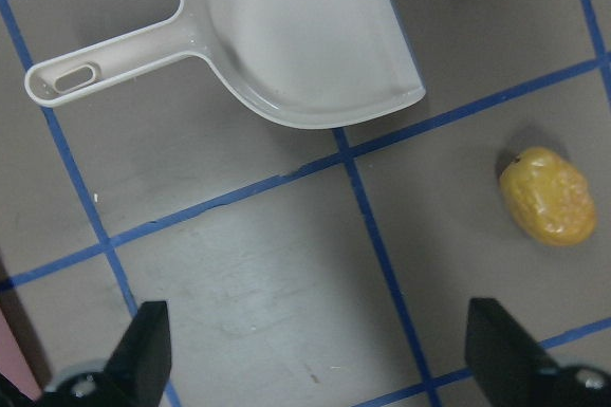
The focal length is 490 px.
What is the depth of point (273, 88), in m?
0.41
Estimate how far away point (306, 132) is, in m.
0.45
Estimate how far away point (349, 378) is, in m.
0.46
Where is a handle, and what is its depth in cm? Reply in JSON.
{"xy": [72, 76], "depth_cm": 38.8}
